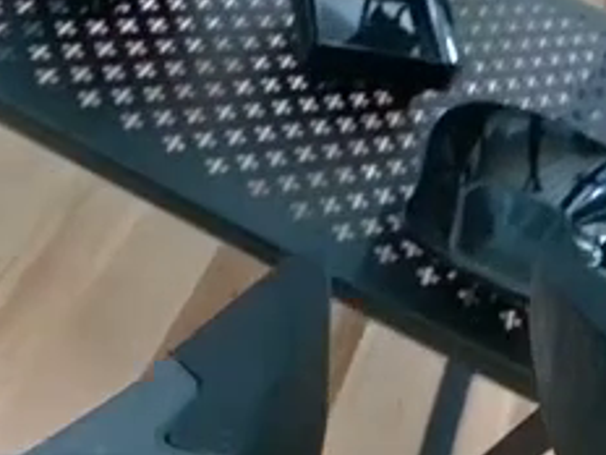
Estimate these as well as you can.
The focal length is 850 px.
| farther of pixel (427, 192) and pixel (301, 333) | Pixel (427, 192). |
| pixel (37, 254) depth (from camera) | 16.7 inches. |
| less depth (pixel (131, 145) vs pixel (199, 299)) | Pixel (131, 145). |
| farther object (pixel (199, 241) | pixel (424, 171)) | Pixel (199, 241). |
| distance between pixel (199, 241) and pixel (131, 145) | 6.9 inches. |
